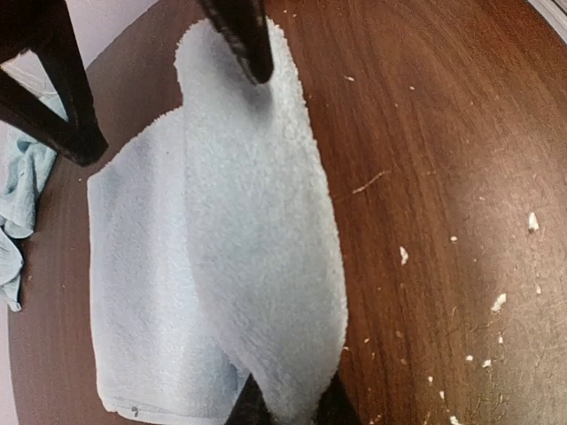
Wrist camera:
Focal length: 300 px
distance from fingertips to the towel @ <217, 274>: 4.6 cm
